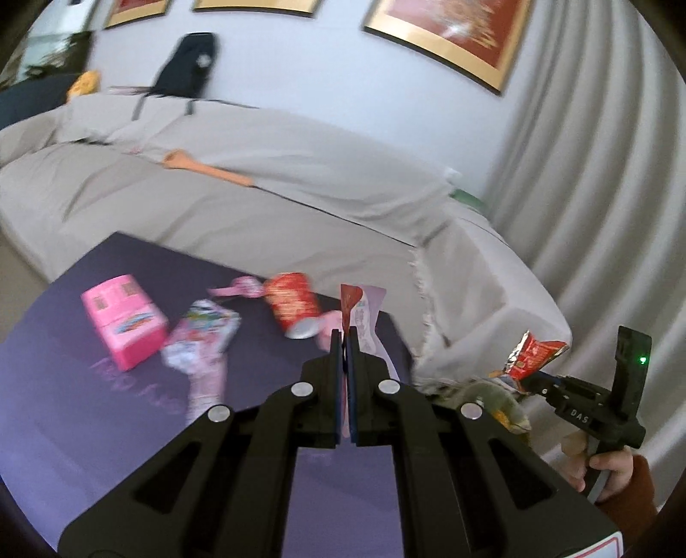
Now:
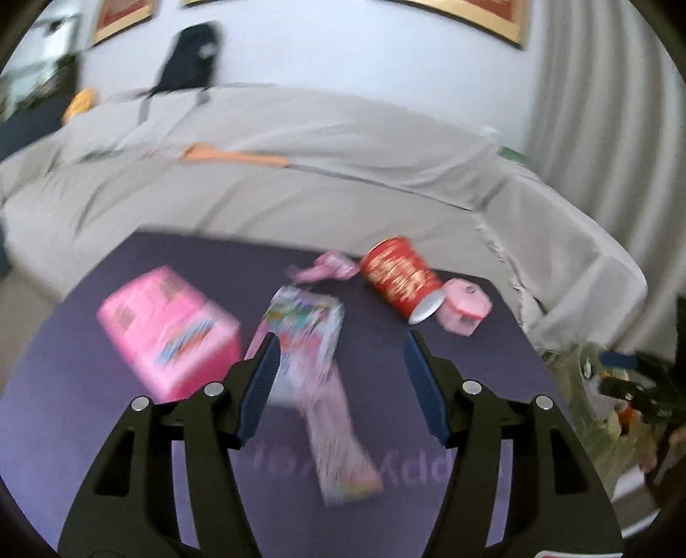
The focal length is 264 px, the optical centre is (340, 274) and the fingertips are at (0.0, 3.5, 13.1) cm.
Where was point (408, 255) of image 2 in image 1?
[298, 288]
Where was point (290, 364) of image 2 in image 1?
[193, 349]
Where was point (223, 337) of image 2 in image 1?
[153, 326]
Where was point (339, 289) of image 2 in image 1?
[246, 306]
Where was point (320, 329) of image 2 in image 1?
[220, 331]
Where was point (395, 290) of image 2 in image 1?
[278, 312]
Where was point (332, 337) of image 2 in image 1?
[227, 337]
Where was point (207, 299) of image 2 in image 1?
[150, 301]
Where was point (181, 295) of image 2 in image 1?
[135, 295]
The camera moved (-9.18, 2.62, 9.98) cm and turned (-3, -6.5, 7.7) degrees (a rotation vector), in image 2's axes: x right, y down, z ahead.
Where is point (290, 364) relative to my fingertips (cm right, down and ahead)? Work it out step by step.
In image 1: (193, 349)
Lens distortion: too large to triangulate
Depth ~ 18.8 cm
Right of the camera ~ -3.8 cm
Down from the camera ~ 6.8 cm
From the fingertips = (right, down, depth) - fingertips = (-3.8, 6.8, 18.8) - (0.0, 3.5, 13.1) = (-3.8, 3.3, 5.7) cm
Between the fingers? no
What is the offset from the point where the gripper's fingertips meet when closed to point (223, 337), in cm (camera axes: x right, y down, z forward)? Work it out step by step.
In image 1: (153, 326)
Lens distortion: too large to triangulate
Depth ~ 15.8 cm
Right of the camera ~ -7.7 cm
Down from the camera ~ 4.1 cm
From the fingertips = (right, down, depth) - fingertips = (-7.7, 4.1, 15.8) - (0.0, 3.5, 13.1) = (-7.7, 0.6, 2.7) cm
Between the fingers? no
